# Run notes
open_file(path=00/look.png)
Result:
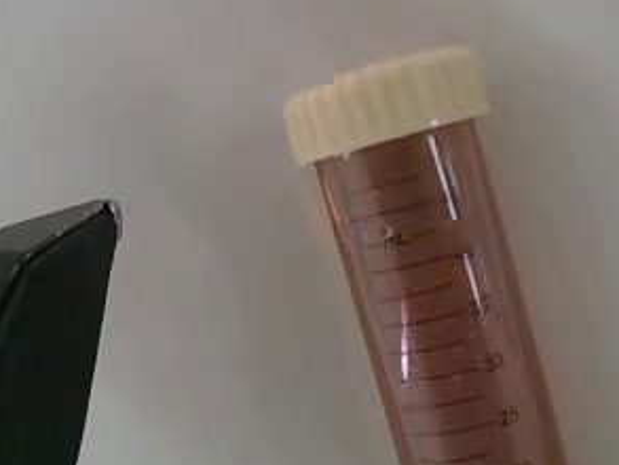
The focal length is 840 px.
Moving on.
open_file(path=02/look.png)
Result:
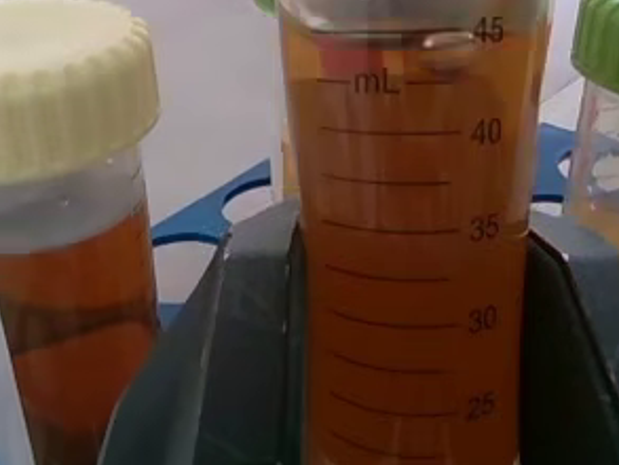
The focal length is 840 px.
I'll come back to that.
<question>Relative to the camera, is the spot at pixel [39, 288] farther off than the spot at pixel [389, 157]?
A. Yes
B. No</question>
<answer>A</answer>
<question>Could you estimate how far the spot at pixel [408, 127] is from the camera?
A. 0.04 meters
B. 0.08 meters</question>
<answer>B</answer>
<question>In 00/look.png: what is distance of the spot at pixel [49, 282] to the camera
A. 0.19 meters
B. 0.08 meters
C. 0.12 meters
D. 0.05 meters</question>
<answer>B</answer>
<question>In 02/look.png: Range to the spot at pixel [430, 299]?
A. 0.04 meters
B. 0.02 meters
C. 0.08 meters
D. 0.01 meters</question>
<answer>C</answer>
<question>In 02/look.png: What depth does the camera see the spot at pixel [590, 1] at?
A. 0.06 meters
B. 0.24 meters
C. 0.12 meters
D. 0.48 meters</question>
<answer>C</answer>
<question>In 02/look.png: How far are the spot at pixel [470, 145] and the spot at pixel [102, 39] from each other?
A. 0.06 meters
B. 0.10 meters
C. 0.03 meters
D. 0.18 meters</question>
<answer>A</answer>
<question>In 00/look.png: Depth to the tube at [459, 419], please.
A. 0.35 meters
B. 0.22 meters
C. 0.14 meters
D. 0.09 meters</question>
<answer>C</answer>
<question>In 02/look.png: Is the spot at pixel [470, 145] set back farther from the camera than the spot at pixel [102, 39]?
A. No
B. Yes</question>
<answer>A</answer>
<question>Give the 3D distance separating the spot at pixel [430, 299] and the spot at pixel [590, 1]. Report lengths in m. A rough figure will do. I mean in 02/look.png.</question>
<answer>0.07 meters</answer>
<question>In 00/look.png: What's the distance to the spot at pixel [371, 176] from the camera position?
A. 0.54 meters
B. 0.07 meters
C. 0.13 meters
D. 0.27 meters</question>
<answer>C</answer>
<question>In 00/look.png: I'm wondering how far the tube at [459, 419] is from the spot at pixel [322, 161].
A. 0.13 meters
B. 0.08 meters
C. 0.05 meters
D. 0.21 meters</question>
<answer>C</answer>
